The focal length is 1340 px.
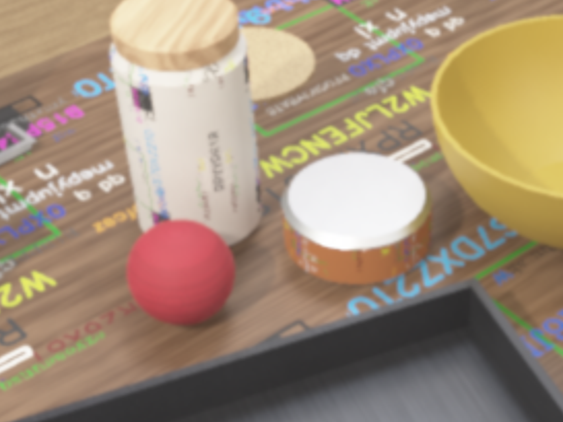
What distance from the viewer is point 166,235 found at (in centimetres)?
70.8

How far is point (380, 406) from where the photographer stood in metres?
0.676

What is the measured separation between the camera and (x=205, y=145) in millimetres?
729

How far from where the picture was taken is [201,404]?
67.8 centimetres

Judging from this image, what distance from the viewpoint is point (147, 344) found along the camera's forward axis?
2.382ft

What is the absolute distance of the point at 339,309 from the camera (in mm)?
738

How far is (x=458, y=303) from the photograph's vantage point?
0.704 meters
